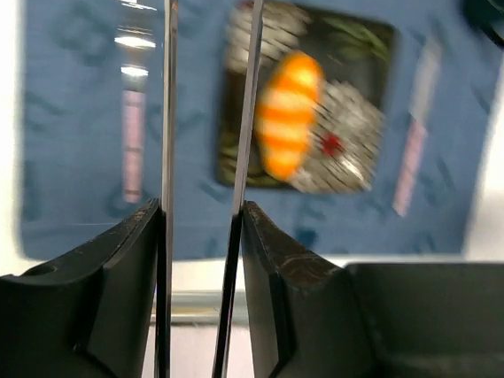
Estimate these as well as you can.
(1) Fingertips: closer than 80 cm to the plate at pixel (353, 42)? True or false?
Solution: True.
